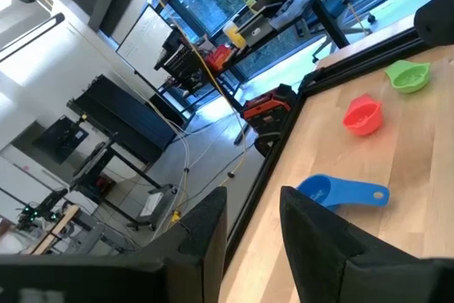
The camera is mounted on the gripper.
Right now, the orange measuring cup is 42.5 centimetres from the gripper tips.
